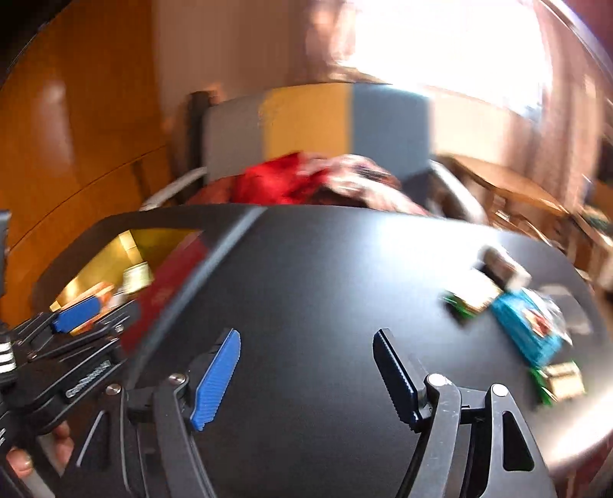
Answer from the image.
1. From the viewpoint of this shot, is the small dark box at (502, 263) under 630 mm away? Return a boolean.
true
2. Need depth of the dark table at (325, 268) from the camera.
~375 mm
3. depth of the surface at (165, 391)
~62 mm
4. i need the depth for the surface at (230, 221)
~526 mm
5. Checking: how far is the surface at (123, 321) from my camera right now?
~135 mm
